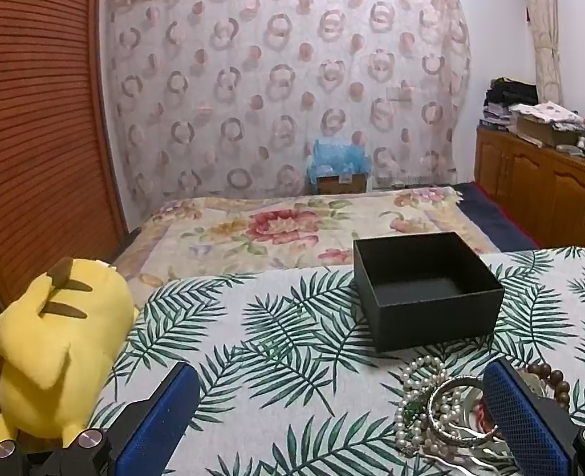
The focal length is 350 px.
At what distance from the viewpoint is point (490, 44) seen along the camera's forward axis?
6.010 ft

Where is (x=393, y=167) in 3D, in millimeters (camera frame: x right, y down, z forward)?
(644, -466, 2192)

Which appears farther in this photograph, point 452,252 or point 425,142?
point 425,142

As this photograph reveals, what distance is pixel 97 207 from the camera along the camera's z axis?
3.727 ft

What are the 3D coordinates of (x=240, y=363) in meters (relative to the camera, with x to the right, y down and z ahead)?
(-0.052, 0.118, 0.319)

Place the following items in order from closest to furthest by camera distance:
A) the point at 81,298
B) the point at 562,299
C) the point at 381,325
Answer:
1. the point at 381,325
2. the point at 562,299
3. the point at 81,298

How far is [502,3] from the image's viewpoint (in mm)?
1690

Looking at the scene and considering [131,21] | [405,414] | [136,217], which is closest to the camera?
[405,414]

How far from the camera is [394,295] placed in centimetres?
38.5

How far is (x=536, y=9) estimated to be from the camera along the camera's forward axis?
1.468 m

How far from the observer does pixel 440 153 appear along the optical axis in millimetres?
2131

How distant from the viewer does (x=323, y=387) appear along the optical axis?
0.281 metres

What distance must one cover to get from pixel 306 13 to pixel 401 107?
2.779 feet

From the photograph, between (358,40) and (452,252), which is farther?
(358,40)

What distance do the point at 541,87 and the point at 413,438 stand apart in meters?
2.323

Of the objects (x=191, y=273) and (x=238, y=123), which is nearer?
(x=191, y=273)

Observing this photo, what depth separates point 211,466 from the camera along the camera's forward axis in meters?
0.218

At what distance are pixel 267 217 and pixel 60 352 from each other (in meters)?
1.008

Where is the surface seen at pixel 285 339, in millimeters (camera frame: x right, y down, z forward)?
(-8, 101, 342)

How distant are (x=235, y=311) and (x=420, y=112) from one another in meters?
2.065

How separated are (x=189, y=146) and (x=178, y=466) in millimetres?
2118

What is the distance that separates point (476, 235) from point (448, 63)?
1413 mm

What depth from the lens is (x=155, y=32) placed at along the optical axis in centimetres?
180.3
